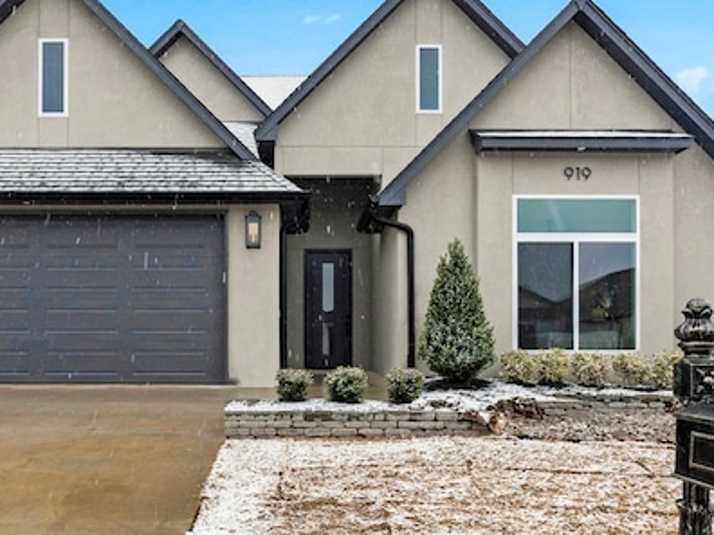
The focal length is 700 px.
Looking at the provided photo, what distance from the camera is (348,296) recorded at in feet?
45.1

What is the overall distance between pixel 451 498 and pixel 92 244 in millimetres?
7548

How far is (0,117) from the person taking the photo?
10.9 metres

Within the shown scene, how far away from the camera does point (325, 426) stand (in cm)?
691

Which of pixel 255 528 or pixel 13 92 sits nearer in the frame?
pixel 255 528

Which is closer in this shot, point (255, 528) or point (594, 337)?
point (255, 528)

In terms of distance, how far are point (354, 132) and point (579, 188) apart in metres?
3.86

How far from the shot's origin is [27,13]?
35.8 ft

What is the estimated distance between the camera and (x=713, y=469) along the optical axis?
7.15ft

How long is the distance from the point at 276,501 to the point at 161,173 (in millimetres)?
7021

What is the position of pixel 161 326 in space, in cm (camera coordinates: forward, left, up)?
(1035, 296, -90)

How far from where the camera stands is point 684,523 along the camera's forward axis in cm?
235

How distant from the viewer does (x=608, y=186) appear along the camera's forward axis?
10615 mm

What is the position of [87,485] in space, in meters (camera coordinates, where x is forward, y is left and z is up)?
(4.93, 1.98, -1.61)

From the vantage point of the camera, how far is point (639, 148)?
10.4 metres

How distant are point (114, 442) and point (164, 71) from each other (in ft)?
21.4

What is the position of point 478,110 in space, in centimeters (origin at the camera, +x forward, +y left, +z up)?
(1052, -175, 227)

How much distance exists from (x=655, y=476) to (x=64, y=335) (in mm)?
8191

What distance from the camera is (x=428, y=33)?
12.8m

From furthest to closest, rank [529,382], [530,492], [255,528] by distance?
[529,382] > [530,492] > [255,528]

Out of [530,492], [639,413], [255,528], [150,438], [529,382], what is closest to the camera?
[255,528]

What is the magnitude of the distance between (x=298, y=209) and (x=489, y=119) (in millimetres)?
3311

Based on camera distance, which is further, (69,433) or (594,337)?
(594,337)
